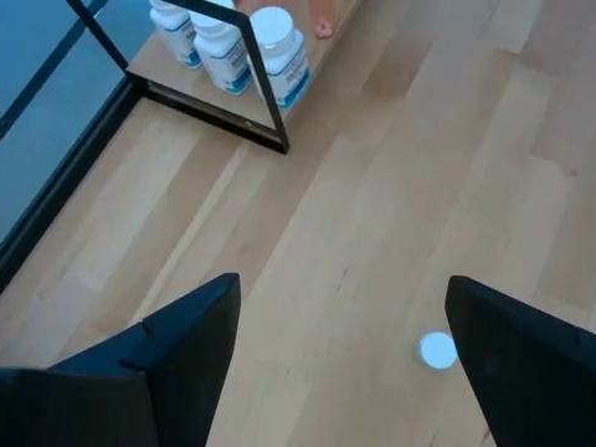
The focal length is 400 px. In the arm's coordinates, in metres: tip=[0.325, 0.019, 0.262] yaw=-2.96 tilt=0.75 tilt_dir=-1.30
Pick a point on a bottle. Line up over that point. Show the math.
Bottle: at (220, 45)
Going straight down, the gripper lands at: (346, 365)
Offset right in the picture ≈ -0.099 m
Offset up in the picture ≈ 0.262 m
Picture right, in the arm's axes = (cos(yaw), sin(yaw)) = (cos(-2.96), sin(-2.96)) = (-0.984, -0.181)
Picture up, in the arm's axes = (-sin(yaw), cos(yaw)) = (0.181, -0.984)
Move = offset right * picture right + offset up * picture up = -0.099 * (-0.984, -0.181) + 0.262 * (0.181, -0.984) = (0.145, -0.240) m
Target = tip + move = (0.325, 0.019) + (0.145, -0.240) = (0.470, -0.221) m
Distance to move = sqrt(0.145^2 + (-0.240)^2) = 0.280 m
Already lined up (within 0.02 m)? 0.280 >= 0.02, so no
